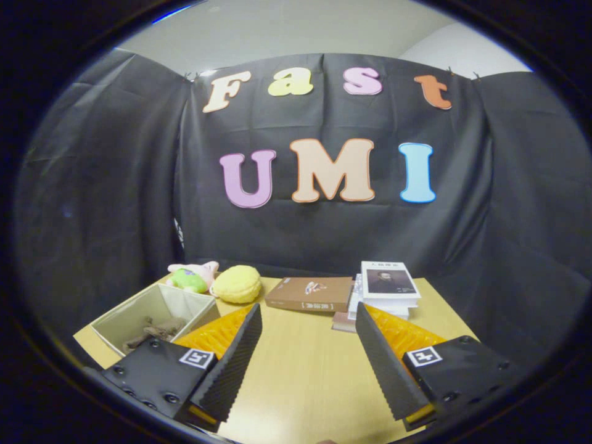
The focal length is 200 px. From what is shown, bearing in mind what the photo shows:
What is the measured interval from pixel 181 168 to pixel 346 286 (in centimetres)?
108.7

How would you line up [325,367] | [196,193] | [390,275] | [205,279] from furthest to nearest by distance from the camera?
[196,193], [205,279], [390,275], [325,367]

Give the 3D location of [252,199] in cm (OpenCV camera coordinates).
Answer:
(-21.4, -12.7, 97.1)

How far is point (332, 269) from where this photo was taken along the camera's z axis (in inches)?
36.89

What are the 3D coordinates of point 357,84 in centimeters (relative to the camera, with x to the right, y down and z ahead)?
(28.2, -79.4, 74.4)

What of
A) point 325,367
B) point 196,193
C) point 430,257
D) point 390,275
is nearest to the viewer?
point 325,367

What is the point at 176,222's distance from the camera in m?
1.041

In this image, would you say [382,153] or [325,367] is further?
[382,153]

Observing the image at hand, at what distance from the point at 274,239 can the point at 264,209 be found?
0.171 m

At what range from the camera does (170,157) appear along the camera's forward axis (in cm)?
94.9

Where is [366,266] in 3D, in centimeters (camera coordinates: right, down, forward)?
(24.8, 17.8, 66.8)

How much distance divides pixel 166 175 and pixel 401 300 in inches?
49.21

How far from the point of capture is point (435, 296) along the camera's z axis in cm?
53.3

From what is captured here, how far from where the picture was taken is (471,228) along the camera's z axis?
721mm

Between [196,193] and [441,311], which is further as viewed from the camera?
[196,193]

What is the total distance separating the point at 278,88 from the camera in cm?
82.9

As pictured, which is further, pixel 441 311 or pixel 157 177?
pixel 157 177

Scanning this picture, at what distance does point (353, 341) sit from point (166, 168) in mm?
1233

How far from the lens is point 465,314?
749 millimetres

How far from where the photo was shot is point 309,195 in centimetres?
90.0

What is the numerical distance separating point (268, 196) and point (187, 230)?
1.800ft

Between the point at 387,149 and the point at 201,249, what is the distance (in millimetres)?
1151

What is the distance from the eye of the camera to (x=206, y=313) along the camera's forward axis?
0.343 meters
